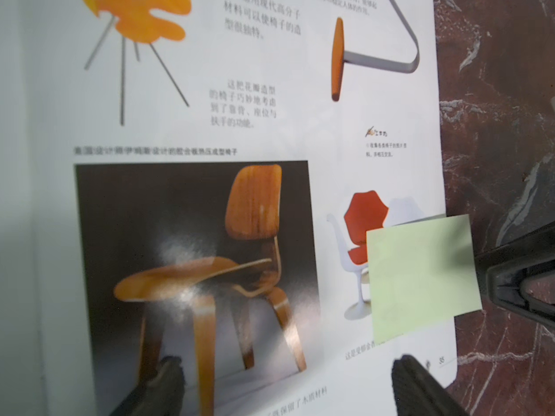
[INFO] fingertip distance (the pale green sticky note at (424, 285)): 0.10m
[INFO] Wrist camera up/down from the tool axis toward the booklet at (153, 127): up
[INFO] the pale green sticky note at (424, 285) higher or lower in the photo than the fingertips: higher
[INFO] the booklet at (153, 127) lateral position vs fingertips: 0.04m to the left
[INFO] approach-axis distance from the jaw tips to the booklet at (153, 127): 0.03m
